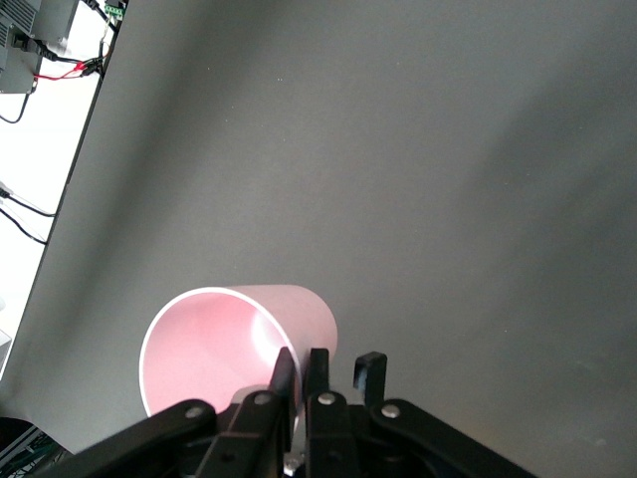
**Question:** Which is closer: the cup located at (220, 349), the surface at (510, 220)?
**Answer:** cup located at (220, 349)

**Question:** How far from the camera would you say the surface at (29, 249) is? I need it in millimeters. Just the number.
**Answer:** 769

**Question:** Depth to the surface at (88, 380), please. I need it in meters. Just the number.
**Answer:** 0.861

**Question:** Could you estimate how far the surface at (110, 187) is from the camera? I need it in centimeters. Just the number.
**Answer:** 66.0

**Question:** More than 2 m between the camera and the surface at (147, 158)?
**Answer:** No.

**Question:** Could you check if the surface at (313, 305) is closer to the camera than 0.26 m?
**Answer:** Yes.

